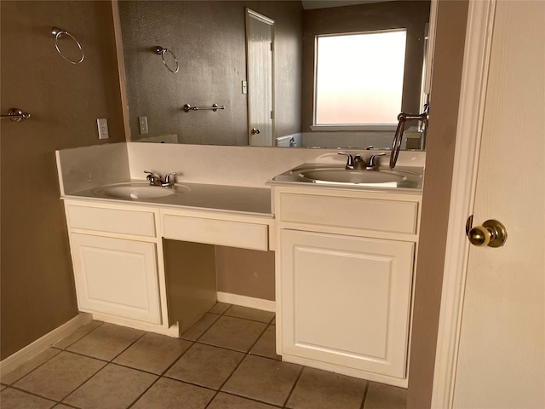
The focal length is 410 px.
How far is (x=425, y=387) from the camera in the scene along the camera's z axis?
1142 mm

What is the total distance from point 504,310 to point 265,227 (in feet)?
3.09

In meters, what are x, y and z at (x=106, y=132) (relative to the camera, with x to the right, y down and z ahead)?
(-0.90, -0.39, 2.24)

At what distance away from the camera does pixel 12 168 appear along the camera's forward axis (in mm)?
1769

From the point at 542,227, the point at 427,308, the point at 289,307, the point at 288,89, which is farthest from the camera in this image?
the point at 288,89

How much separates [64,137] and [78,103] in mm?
193

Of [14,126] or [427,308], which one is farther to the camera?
[14,126]

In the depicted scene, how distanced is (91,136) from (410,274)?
1705 mm

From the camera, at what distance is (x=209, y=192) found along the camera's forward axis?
205 centimetres

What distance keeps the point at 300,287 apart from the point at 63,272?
48.3 inches

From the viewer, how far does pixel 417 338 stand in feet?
3.73

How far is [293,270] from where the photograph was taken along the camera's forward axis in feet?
5.52

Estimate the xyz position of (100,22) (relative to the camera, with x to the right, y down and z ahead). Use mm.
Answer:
(-890, -943, 2133)

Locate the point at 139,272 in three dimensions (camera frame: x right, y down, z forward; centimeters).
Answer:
(-63, 32, 195)

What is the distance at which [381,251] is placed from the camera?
1.53 m

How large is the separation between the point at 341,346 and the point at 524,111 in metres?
1.18

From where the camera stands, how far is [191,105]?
7.43 ft

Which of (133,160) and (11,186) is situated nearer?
(11,186)

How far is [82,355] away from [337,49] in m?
1.90

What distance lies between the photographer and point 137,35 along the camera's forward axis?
2223 millimetres

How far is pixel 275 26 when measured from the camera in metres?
2.04

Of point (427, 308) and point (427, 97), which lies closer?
point (427, 308)

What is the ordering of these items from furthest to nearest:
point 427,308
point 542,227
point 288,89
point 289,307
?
1. point 288,89
2. point 289,307
3. point 427,308
4. point 542,227
